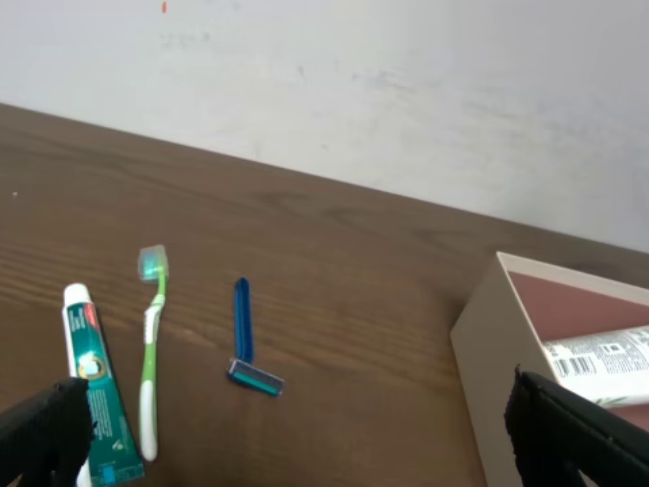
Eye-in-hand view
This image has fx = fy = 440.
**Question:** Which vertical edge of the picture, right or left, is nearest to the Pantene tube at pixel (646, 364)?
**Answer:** Right

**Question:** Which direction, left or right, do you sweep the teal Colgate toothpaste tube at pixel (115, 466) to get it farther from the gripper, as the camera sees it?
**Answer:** Left

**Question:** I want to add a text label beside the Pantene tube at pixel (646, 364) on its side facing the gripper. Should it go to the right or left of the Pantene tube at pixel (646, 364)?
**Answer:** Left

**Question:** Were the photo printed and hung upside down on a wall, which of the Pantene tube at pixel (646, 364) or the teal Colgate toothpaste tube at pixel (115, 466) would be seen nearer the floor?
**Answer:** The Pantene tube

